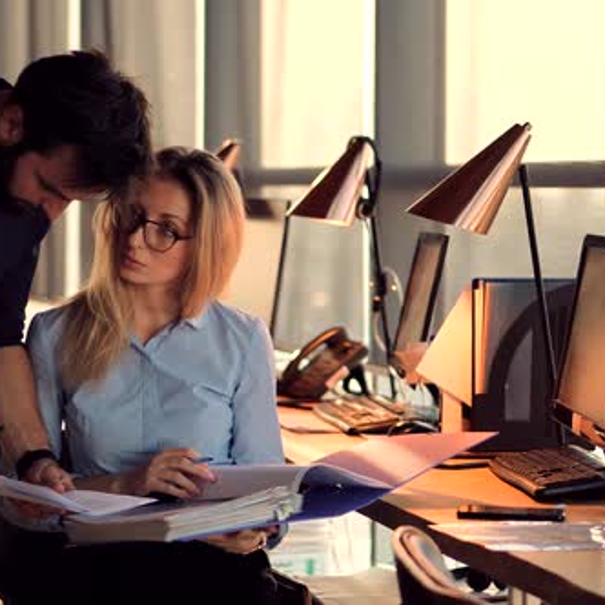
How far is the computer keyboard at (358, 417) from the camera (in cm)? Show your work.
Opposite edges: (317, 415), (401, 415)
Real size ~ 19.8 cm
Size in pixels = 401 - 317 = 84 px
Focal length ~ 1630 px
Distance = focal length * real size / size in pixels = 1630 * 19.8 / 84 = 384.2 cm
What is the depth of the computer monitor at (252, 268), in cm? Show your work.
Opposite edges: (271, 197), (248, 313)
Real size ~ 33.3 cm
Size in pixels = sqrt((271 - 248)**2 + (313 - 197)**2) = 118 px
Distance = focal length * real size / size in pixels = 1630 * 33.3 / 118 = 460.0 cm
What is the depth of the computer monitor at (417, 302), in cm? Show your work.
Opposite edges: (426, 231), (398, 358)
Real size ~ 32.0 cm
Size in pixels = sqrt((426 - 398)**2 + (358 - 231)**2) = 130 px
Distance = focal length * real size / size in pixels = 1630 * 32.0 / 130 = 401.2 cm
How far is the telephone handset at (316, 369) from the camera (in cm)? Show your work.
Opposite edges: (280, 397), (348, 335)
Real size ~ 24.4 cm
Size in pixels = sqrt((348 - 280)**2 + (397 - 335)**2) = 92 px
Distance = focal length * real size / size in pixels = 1630 * 24.4 / 92 = 432.3 cm
